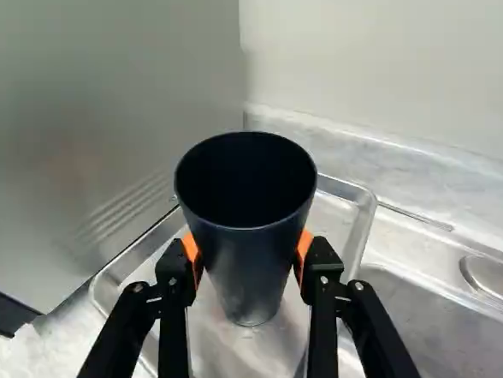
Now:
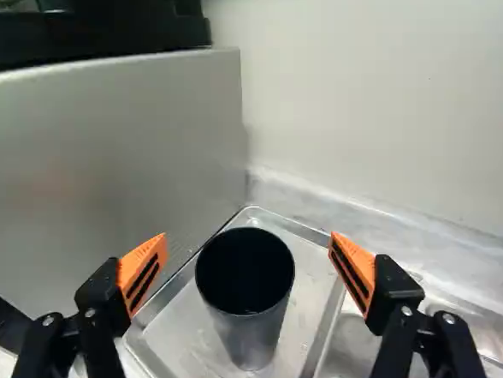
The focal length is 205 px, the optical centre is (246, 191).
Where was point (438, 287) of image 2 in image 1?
[472, 239]
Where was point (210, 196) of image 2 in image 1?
[199, 128]
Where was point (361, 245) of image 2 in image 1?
[381, 194]
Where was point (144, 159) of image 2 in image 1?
[90, 36]
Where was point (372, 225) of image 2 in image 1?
[398, 167]
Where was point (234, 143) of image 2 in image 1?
[229, 59]
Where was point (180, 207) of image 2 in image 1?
[157, 131]
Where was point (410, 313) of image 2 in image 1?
on the gripper
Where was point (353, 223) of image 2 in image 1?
[374, 166]
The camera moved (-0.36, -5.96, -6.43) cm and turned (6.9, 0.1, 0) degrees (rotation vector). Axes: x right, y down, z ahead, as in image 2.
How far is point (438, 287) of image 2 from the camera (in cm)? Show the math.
In image 1: (472, 239)
Lens distortion: too large to triangulate
Estimated depth: about 32.9 cm
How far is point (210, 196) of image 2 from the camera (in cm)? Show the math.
In image 1: (199, 128)
Lens distortion: small
Without the rotation = (199, 128) rotated by (-6.9, -0.1, 0) degrees = (200, 154)
Disparity in y = 154 - 196 = -42 px
Pixels from centre = 154 - 191 = -37 px
Depth = (focal length * move down - pixels from centre * move ahead) / disparity = (205 * (-5.96) - (-37) * (-6.43)) / (-42) = (-1221.8 - 237.91) / (-42) = -1459.71 / (-42) = 34.8 cm
